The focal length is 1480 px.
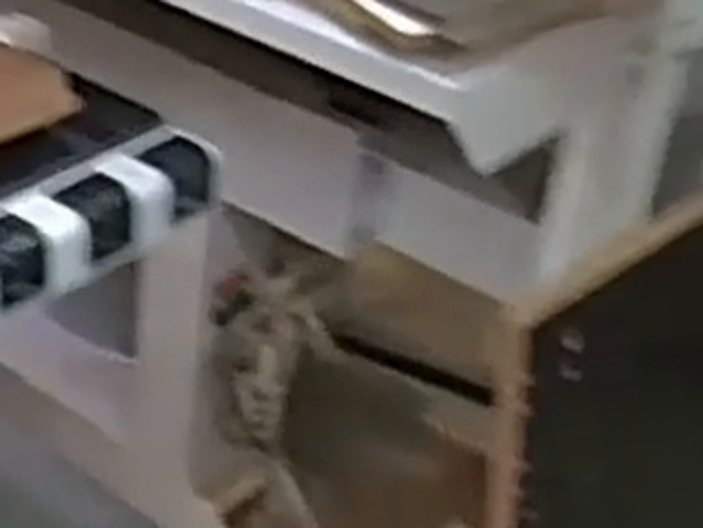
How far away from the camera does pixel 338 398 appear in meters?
2.472

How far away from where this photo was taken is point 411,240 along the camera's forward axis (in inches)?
67.44

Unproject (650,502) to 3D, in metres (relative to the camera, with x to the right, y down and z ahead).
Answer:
(0.365, 0.298, 1.963)

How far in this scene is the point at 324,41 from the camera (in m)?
1.267

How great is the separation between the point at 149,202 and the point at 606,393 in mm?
803

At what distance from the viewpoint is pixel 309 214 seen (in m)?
1.749

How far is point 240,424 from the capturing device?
2.026m

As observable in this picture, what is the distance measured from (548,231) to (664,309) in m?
0.372

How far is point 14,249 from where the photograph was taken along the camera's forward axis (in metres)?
1.199

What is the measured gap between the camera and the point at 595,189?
4.810ft

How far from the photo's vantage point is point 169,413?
2058mm

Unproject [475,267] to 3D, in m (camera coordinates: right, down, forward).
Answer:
(0.130, 0.004, 1.672)

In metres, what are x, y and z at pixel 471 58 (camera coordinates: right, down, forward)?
(0.090, -0.160, 1.195)

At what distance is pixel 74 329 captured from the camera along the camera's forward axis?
2324mm
